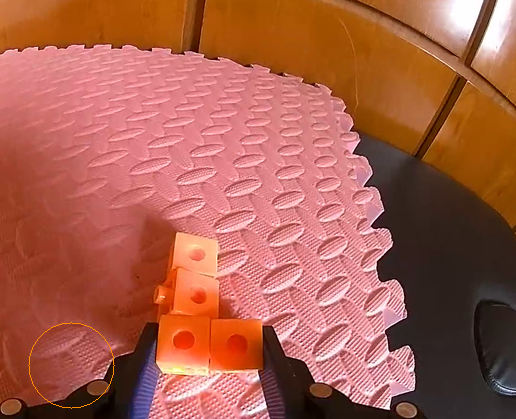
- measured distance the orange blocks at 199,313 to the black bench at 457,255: 29.0 centimeters
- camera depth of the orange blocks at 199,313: 10.9 centimeters
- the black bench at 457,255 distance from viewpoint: 26.8 centimeters
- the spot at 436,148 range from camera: 43.6 centimeters
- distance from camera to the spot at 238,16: 33.8 centimeters
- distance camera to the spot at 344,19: 32.8 centimeters
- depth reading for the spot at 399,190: 29.0 centimeters
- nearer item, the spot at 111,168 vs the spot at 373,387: The spot at 373,387
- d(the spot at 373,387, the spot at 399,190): 21.5 centimeters
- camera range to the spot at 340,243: 18.9 centimeters
